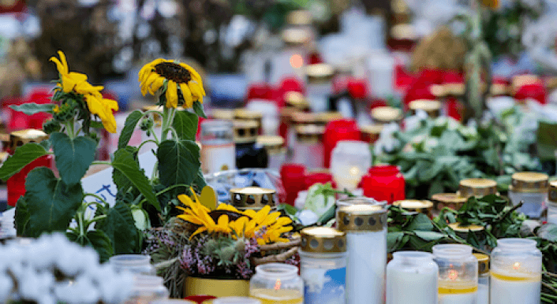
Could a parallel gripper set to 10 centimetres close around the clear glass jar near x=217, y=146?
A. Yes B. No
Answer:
A
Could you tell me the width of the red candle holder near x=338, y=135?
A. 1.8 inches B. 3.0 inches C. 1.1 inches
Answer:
B
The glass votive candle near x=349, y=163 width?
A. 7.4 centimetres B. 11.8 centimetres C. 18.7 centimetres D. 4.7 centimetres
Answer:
A
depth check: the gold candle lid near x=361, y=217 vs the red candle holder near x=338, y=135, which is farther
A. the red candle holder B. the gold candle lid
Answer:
A
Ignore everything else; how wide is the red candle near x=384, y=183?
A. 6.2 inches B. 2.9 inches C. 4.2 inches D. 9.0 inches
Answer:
B
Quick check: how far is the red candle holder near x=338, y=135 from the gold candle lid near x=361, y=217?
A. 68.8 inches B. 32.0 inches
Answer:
B
